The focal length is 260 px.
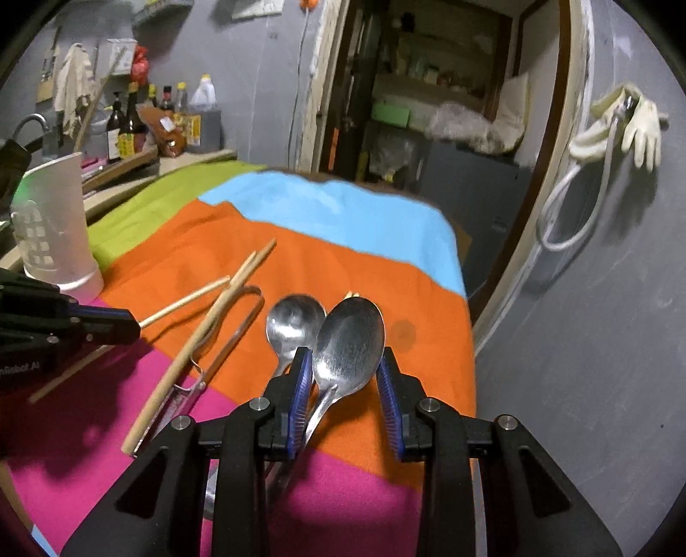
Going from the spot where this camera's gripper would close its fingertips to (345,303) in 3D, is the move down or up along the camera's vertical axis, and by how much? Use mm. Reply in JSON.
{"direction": "up", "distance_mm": 28}

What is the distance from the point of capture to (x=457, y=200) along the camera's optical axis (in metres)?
0.965

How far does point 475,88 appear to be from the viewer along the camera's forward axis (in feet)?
4.158

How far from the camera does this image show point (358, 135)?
1.328 metres

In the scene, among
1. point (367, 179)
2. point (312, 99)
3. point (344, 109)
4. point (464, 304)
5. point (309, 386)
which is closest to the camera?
point (309, 386)

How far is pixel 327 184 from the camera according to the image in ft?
1.323

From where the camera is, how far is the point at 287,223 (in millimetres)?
298

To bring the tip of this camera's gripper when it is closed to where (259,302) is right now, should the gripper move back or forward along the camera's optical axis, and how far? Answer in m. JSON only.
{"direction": "forward", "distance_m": 0.064}

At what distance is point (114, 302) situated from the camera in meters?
0.162

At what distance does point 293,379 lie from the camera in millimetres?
94

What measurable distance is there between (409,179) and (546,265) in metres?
0.853

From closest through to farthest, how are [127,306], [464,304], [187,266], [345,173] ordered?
1. [127,306]
2. [187,266]
3. [464,304]
4. [345,173]

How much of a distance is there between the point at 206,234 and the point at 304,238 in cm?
10.9

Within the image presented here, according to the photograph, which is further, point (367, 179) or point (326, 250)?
point (367, 179)

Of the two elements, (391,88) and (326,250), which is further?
(391,88)

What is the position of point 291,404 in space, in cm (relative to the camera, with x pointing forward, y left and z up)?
(8.0, 1.6, -3.9)

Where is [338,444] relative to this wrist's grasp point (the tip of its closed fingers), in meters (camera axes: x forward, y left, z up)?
(-0.008, 0.002, -0.046)

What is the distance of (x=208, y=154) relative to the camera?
2.084 feet

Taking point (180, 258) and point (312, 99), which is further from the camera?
point (312, 99)

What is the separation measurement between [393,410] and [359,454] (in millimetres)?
60

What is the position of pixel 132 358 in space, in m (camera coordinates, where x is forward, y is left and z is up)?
(0.133, 0.141, -0.049)

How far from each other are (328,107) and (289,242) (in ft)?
1.928

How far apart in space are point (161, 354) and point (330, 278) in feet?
0.504

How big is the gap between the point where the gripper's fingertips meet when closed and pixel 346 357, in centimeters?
1.7

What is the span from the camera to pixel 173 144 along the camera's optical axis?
577 mm

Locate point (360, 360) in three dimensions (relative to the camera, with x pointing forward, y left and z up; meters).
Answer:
(0.112, -0.009, -0.032)

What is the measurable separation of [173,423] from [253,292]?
5.86 inches
